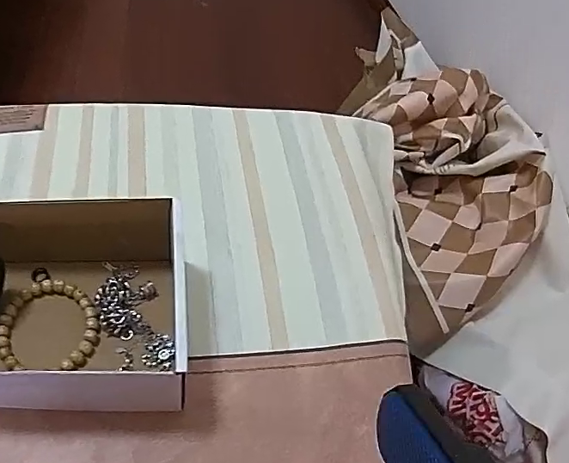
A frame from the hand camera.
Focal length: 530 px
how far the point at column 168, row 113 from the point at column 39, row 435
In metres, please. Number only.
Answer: 0.311
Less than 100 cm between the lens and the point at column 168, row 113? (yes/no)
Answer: Yes.
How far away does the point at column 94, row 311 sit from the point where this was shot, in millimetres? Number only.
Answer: 344
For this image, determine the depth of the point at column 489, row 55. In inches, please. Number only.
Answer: 38.9
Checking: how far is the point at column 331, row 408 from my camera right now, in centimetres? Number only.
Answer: 34.0
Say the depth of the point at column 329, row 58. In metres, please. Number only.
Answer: 1.350
